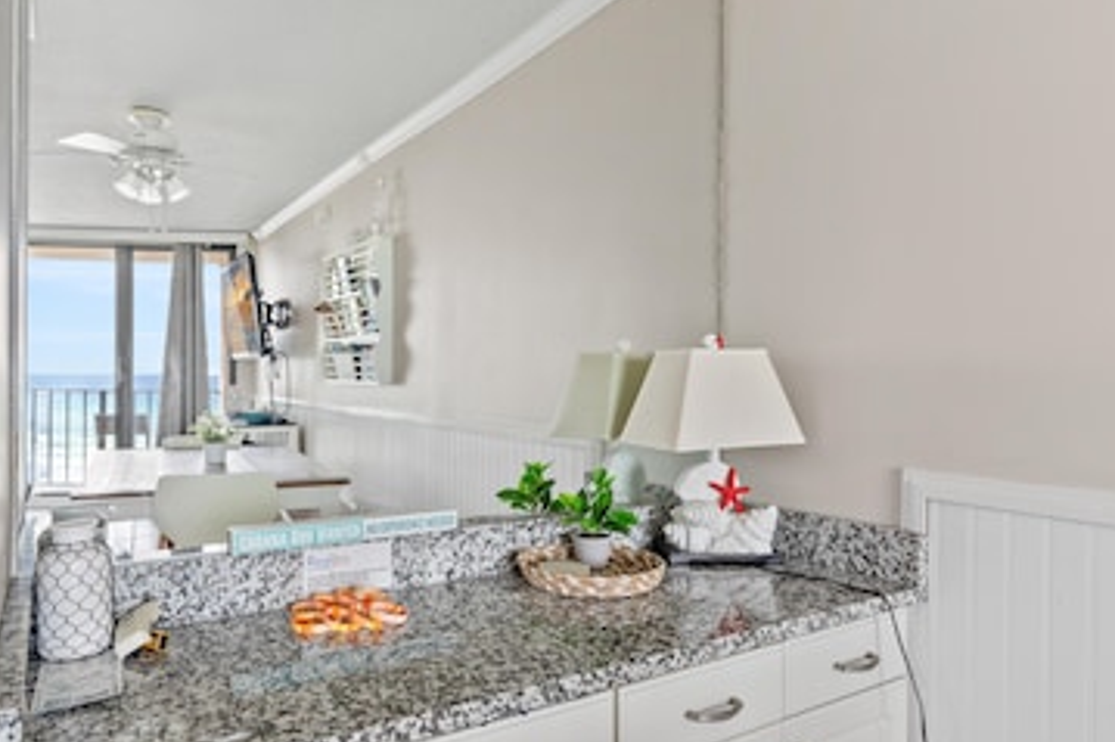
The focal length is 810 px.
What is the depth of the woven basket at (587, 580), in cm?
158.9
